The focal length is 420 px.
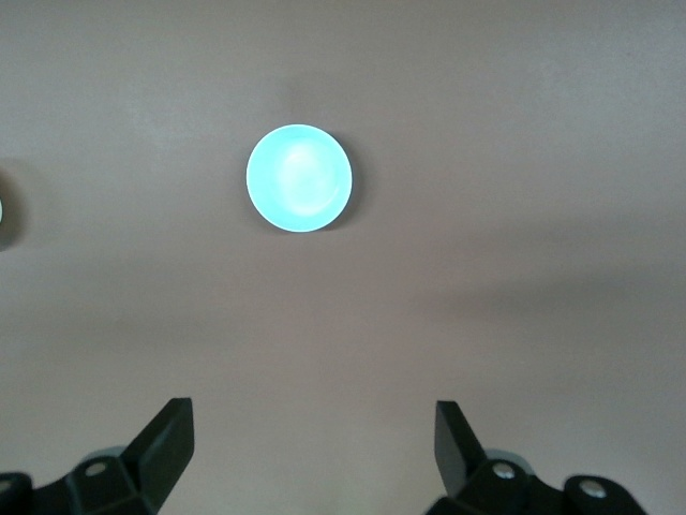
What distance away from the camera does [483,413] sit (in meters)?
0.564

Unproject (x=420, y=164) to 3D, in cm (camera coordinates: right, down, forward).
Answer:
(9.0, -11.3, 49.8)

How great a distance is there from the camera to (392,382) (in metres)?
0.562

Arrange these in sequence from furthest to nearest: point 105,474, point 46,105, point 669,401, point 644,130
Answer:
1. point 669,401
2. point 46,105
3. point 644,130
4. point 105,474

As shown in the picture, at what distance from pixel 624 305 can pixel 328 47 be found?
48.0cm

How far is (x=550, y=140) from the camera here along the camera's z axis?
48.1 cm

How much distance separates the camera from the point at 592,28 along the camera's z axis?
451 millimetres

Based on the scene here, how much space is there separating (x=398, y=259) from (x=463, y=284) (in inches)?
3.52

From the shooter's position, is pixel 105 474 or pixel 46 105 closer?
pixel 105 474

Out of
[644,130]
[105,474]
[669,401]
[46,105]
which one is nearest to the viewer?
[105,474]

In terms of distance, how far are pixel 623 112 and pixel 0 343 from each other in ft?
2.852

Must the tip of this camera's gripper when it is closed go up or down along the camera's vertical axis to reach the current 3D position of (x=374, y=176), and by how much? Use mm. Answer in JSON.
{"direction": "up", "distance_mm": 160}

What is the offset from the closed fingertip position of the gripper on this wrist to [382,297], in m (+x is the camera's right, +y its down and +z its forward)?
(0.058, -0.010, 0.373)

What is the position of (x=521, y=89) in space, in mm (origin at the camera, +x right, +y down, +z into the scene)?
(201, -194, 471)

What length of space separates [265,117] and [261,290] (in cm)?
21.7

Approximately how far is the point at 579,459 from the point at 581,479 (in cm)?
58.7

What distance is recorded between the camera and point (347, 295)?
1.771 feet

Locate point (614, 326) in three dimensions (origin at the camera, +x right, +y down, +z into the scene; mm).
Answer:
(344, 86, 525)

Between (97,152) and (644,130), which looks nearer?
(644,130)

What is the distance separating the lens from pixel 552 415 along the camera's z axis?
559 mm

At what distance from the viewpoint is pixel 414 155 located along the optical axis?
19.53 inches

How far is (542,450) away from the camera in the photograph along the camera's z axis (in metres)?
0.572

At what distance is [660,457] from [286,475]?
52.2 centimetres

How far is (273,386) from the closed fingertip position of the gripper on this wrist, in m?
0.437

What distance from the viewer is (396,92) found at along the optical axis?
481mm

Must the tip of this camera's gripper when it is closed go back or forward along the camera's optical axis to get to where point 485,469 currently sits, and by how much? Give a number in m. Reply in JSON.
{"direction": "back", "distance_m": 0.058}

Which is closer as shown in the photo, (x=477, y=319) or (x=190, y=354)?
(x=477, y=319)
